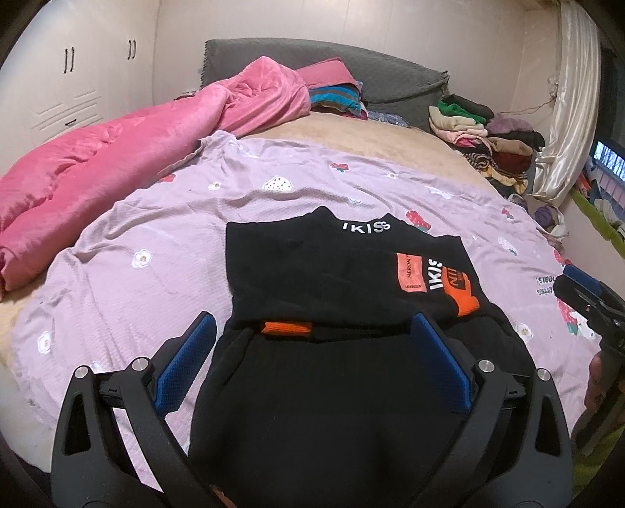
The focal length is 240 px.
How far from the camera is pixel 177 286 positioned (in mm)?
265

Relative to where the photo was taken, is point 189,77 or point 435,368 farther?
point 189,77

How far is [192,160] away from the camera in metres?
0.572

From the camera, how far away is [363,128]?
1.239 m

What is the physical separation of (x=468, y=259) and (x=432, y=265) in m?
0.101

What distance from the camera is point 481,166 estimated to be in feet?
4.416

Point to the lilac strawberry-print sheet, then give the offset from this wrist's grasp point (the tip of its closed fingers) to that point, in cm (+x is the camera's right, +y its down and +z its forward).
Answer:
(137, 297), offset (-21.9, 2.6, 10.9)

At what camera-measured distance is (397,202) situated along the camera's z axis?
50.9cm

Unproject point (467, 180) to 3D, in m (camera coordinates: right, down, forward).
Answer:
(0.669, -0.295, 0.848)

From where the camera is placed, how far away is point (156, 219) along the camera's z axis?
1.151 ft

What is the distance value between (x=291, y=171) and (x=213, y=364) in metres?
0.432

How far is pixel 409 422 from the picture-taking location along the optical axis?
0.549ft

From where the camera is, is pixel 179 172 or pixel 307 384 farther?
pixel 179 172

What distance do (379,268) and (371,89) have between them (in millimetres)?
1917

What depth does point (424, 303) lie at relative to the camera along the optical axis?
276mm

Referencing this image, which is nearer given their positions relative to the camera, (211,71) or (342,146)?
(342,146)

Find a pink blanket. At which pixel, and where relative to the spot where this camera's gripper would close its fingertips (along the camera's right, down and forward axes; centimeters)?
[117, 156], offset (-43.9, -24.3, 25.0)

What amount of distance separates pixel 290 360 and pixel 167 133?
595 mm

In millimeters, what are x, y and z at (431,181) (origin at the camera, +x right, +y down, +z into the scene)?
(363, -204, 649)
